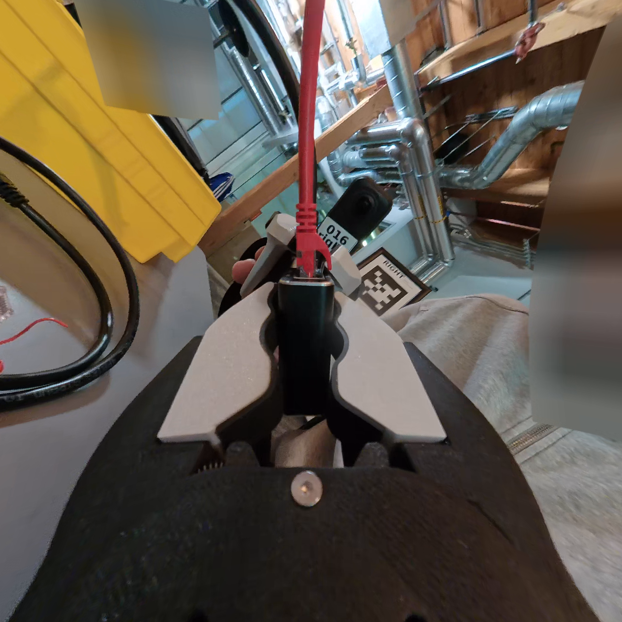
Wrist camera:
- Depth-wise, the spot at (x=175, y=401) or the spot at (x=103, y=342): which comes first?
= spot at (x=175, y=401)
- Would you say the spot at (x=437, y=154) lies more than 100 cm from where the camera is?
= yep
- What's the as-the-crow-flies distance from the spot at (x=437, y=154) to the spot at (x=442, y=381) in centimeters?
= 358.4
- Would the spot at (x=411, y=199) be more than 100 cm from the camera in this shot?
= yep
